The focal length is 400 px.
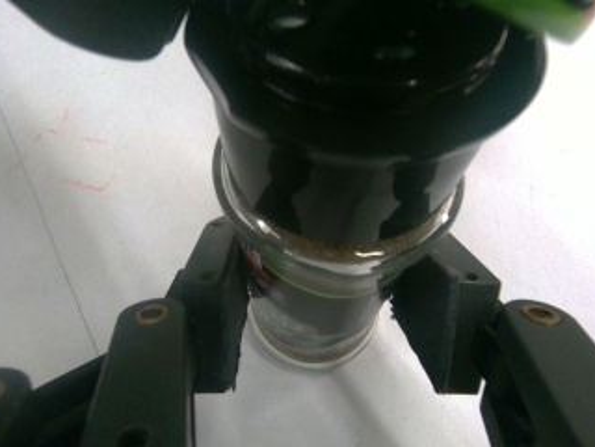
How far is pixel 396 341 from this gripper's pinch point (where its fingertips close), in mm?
43

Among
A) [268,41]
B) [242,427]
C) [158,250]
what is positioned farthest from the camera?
[158,250]

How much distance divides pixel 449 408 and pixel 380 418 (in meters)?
0.02

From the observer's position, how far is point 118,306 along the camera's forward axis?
0.13 m

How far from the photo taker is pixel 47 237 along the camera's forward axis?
0.477 ft

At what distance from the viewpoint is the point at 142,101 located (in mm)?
183

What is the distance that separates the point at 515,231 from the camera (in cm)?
15.1

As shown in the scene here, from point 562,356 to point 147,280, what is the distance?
0.12 meters

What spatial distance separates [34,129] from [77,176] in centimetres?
3.7

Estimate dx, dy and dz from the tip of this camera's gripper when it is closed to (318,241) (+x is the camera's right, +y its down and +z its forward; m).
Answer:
(-0.002, -0.006, -0.059)

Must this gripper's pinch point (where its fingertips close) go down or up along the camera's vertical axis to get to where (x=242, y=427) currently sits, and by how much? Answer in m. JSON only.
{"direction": "down", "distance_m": 0.050}

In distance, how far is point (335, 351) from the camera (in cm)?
9.6

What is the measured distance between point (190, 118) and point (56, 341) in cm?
10.4

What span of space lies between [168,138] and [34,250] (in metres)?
0.07

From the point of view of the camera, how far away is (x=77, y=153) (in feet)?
0.55

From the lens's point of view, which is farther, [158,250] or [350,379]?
[158,250]

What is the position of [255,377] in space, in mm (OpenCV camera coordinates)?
(-13, 47, 123)

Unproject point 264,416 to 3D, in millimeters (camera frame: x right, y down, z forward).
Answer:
(-10, 56, 117)

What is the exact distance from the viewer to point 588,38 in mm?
210

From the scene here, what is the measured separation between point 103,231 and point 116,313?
1.31 inches

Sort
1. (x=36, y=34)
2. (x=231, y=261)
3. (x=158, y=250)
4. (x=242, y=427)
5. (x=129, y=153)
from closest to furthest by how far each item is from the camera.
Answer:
(x=231, y=261) → (x=242, y=427) → (x=158, y=250) → (x=129, y=153) → (x=36, y=34)

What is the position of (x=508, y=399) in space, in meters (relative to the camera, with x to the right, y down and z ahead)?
(0.033, 0.028, 0.065)

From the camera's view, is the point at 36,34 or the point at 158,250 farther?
the point at 36,34

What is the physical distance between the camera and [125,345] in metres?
0.06

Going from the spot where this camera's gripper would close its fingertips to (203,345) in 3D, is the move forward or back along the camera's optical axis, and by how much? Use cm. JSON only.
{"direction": "back", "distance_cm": 4.1}

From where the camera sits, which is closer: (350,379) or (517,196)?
(350,379)

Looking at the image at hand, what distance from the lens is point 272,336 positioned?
0.317 feet
